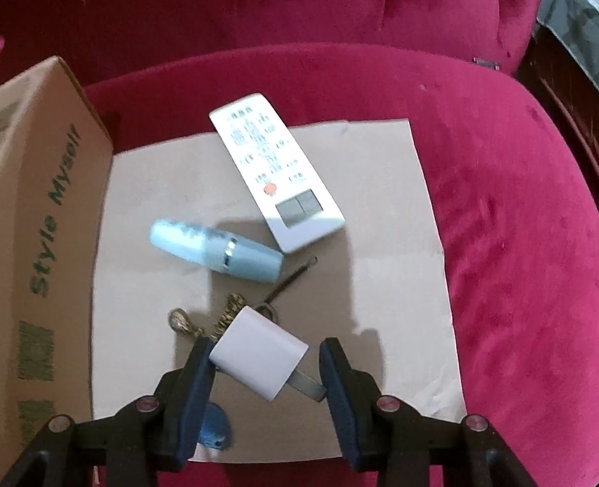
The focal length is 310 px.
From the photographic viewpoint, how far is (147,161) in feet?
0.755

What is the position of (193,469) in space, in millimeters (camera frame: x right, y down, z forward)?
(-63, 141, 146)

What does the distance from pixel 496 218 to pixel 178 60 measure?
38.8 centimetres

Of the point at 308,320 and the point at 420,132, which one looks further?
the point at 420,132

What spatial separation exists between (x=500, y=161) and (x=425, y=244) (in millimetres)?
141

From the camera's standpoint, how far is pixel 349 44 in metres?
0.322

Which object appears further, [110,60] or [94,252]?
[110,60]

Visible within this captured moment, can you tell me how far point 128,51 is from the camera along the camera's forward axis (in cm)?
28.8

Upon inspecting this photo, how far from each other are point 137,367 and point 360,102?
0.285 m

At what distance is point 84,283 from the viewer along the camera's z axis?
0.177 m

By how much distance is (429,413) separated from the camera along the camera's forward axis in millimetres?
166

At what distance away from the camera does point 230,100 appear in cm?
26.2

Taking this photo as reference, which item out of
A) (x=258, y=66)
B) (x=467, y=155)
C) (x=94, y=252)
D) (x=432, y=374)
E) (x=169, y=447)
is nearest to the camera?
(x=169, y=447)

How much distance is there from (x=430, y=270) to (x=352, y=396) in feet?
0.482

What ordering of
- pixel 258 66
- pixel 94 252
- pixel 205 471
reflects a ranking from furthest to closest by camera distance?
pixel 258 66 > pixel 94 252 > pixel 205 471

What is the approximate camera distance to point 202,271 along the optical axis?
19.7cm

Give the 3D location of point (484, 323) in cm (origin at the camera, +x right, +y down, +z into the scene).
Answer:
(13.9, 5.5, 19.3)

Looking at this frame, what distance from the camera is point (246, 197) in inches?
8.53

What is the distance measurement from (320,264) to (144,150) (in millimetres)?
178

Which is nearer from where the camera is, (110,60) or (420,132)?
(420,132)

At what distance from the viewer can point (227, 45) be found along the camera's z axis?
31.5cm

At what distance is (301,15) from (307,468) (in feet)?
1.423

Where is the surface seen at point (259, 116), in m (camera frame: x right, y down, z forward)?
(-0.029, -0.097, 0.219)
